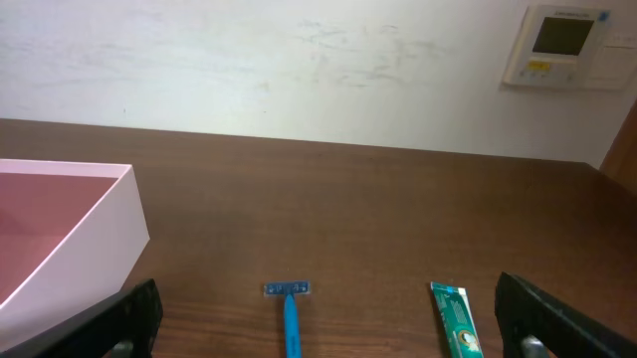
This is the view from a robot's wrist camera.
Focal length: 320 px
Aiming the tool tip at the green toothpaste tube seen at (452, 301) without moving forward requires 0.127 metres right and 0.158 metres down.
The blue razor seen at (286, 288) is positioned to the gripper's left.
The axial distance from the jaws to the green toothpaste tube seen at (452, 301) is 0.154 metres.
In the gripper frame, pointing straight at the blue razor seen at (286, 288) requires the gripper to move down.
